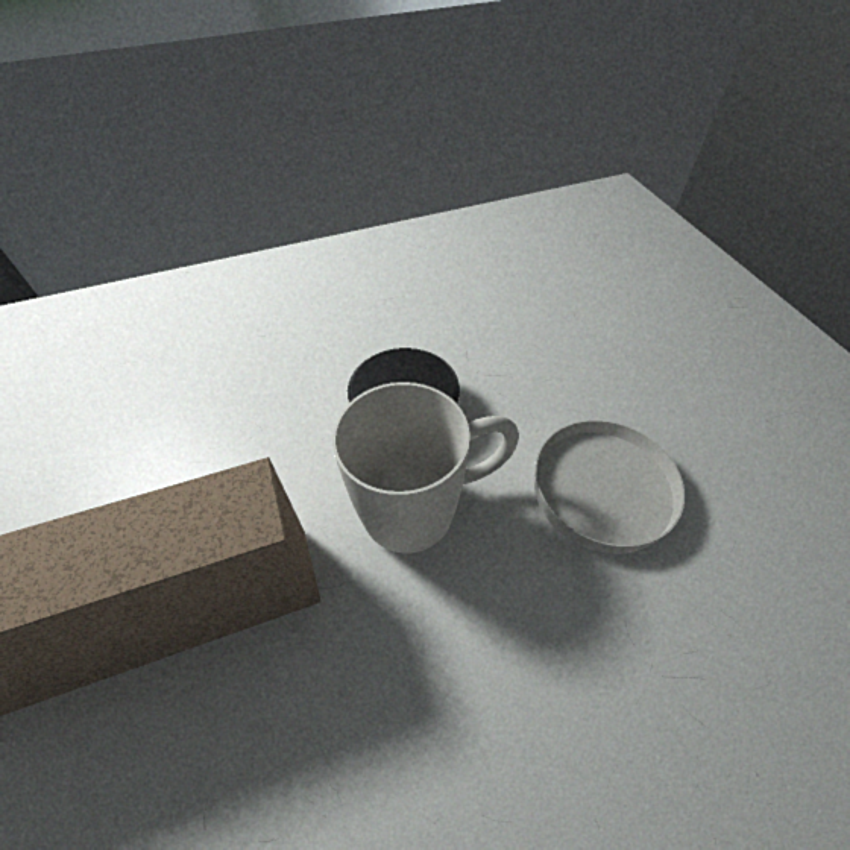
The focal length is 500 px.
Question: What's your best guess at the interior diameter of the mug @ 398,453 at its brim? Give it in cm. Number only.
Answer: 7.3

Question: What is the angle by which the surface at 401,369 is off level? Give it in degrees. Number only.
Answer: 0

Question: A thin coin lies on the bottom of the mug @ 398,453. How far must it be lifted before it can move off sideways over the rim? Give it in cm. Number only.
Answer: 8.3

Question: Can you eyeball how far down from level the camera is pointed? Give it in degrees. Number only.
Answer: 53

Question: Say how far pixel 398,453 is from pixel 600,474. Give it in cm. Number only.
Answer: 14.7

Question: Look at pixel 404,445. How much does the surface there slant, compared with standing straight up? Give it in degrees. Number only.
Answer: 5

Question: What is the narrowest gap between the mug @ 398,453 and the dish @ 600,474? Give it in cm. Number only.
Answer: 2.5

